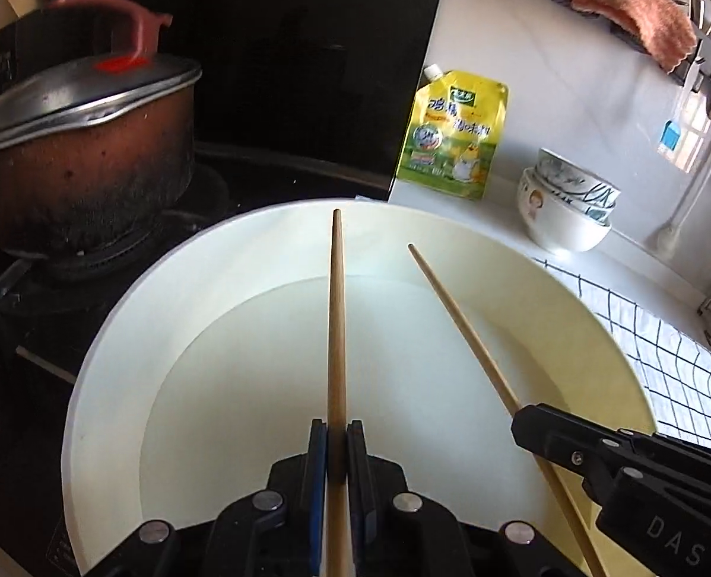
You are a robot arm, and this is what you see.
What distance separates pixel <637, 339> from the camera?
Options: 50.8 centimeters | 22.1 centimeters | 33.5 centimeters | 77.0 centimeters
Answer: 33.5 centimeters
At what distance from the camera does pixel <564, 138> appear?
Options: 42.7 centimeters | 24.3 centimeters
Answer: 42.7 centimeters
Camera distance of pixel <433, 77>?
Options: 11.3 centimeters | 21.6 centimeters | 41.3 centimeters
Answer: 41.3 centimeters
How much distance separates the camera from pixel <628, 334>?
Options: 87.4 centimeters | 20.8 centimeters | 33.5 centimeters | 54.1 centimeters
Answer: 33.5 centimeters
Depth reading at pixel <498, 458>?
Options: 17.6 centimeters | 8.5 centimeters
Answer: 17.6 centimeters
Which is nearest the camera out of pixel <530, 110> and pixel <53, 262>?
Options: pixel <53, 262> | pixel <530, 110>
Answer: pixel <53, 262>
